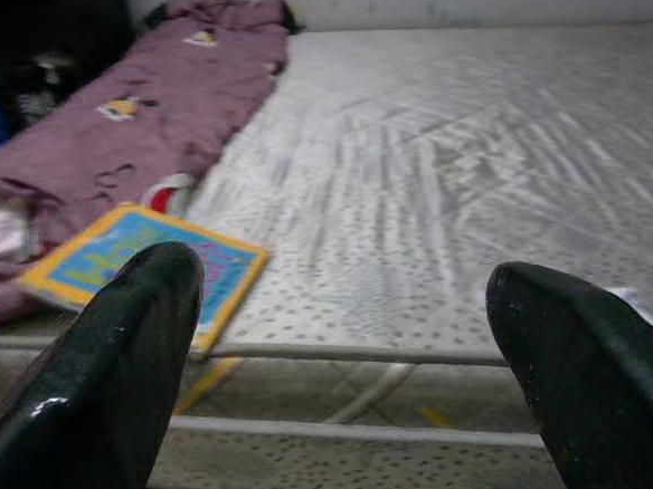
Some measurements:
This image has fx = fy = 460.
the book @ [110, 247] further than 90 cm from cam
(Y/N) N
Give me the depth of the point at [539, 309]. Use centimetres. Approx. 8.1 cm
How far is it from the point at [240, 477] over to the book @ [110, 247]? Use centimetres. Approx. 26.9 cm
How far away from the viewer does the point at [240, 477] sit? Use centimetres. Approx. 45.4 cm
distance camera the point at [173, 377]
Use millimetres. Approx. 84 mm
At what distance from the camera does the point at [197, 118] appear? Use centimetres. Approx. 79.1 cm
